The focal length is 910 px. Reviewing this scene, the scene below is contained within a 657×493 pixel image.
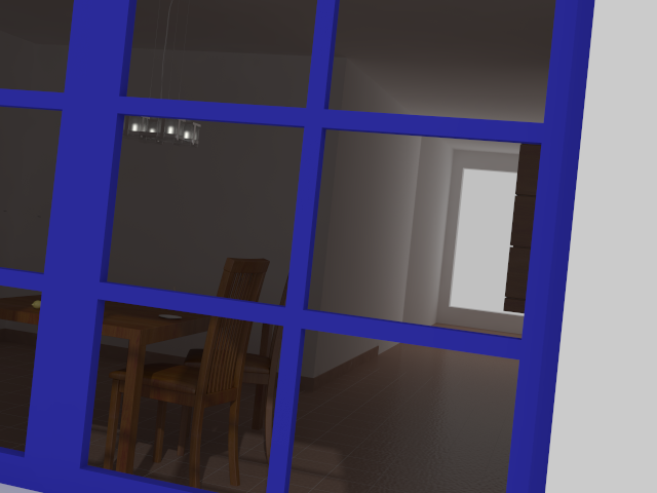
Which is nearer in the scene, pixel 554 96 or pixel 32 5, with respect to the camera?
pixel 554 96

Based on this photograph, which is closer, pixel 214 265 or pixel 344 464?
pixel 344 464

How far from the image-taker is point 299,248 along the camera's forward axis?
60.0 inches

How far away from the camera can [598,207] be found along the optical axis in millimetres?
1326

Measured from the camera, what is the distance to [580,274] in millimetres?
1333

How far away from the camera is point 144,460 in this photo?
4469 mm

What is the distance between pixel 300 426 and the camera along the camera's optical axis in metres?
5.61

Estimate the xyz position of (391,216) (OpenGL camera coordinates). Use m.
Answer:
(0.62, 0.30, -9.14)

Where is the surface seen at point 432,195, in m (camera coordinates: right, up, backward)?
(1.32, 0.65, -11.67)

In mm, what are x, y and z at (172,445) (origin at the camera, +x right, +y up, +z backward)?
(-824, -1050, -4819)

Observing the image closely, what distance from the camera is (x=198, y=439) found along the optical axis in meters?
3.95

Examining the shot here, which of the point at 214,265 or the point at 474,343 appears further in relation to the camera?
the point at 214,265

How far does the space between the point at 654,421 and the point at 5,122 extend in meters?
6.72

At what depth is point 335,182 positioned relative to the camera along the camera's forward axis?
683 cm

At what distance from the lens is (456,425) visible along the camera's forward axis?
20.3 ft

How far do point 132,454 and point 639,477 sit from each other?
110 inches

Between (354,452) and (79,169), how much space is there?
379cm

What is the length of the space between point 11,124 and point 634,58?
22.0 ft

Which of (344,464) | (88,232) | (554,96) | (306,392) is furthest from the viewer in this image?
(306,392)

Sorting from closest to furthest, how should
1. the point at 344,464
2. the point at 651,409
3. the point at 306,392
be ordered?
the point at 651,409
the point at 344,464
the point at 306,392

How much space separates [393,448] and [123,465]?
205 centimetres

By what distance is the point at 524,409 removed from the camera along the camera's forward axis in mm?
1434

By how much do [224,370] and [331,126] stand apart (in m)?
2.74
